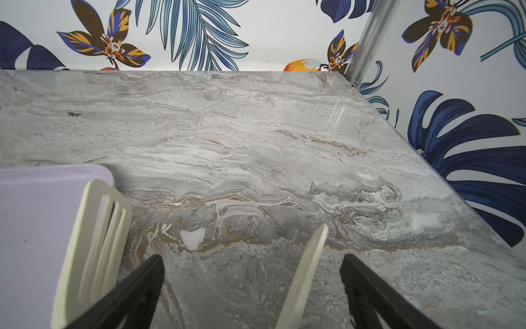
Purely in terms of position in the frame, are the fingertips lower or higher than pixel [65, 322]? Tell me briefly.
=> In the frame, the fingertips appear higher than pixel [65, 322].
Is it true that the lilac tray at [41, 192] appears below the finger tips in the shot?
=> No.
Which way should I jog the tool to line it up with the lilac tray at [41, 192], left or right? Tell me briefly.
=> I'd say left.
